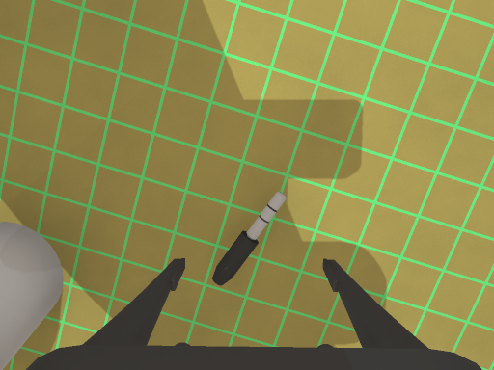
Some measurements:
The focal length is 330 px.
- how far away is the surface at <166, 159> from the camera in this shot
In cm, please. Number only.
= 18.1
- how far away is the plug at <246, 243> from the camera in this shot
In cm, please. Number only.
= 17.6
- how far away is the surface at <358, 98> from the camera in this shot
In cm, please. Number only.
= 17.2
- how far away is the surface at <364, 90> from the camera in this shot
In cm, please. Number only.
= 17.1
